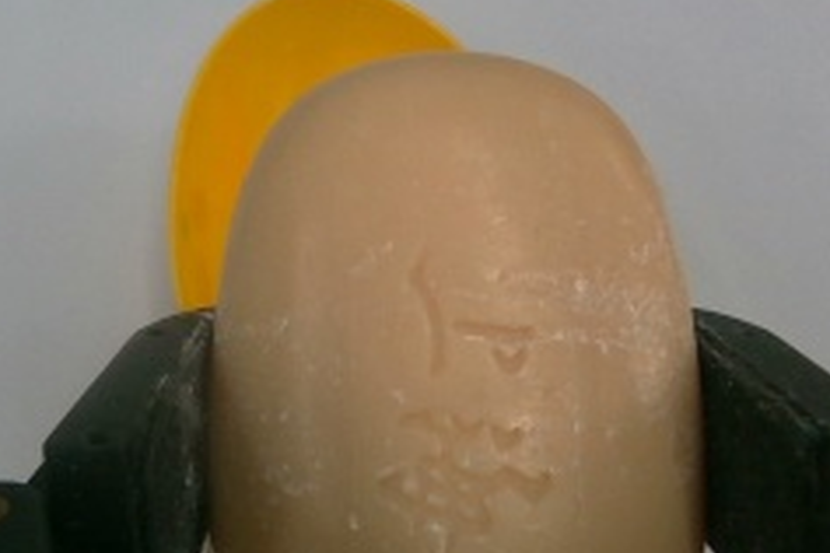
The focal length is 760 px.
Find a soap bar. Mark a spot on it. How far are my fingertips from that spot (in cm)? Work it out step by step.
Where the fingertips would meet: pixel (444, 369), depth ≈ 11.2 cm
Soap bar: pixel (453, 386), depth ≈ 7.5 cm
Forward = object depth - fingertip depth = 7.5 - 11.2 = -3.7 cm
Right of the fingertips ≈ -0.2 cm
Down from the fingertips ≈ 0.0 cm
Distance = √(forward² + right² + down²) = √((-3.7)² + (-0.2)² + 0.0²) = 3.7 cm
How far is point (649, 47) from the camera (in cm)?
24.0
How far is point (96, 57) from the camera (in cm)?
23.0
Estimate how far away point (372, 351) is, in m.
0.076
